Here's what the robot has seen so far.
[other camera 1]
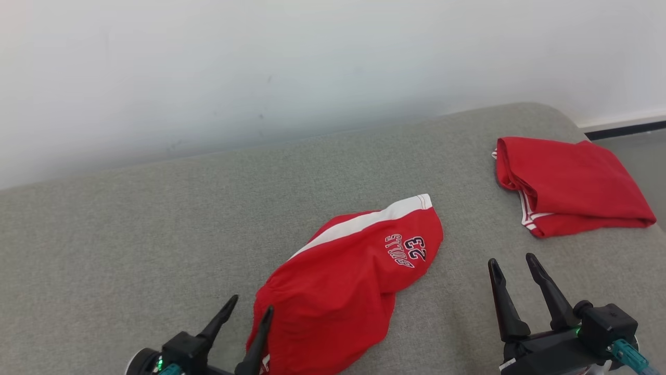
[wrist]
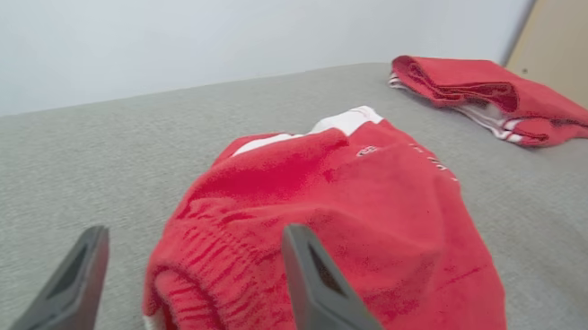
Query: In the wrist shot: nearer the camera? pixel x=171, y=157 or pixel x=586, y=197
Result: pixel x=171, y=157
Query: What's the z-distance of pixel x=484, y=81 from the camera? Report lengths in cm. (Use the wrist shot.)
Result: 49.6 cm
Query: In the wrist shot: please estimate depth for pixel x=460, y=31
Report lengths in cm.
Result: 114.7 cm
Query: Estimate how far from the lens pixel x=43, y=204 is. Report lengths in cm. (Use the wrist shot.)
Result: 23.0 cm
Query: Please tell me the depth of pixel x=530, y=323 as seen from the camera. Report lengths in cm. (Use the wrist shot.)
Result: 25.2 cm
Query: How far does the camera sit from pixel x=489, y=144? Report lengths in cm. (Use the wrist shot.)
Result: 44.2 cm
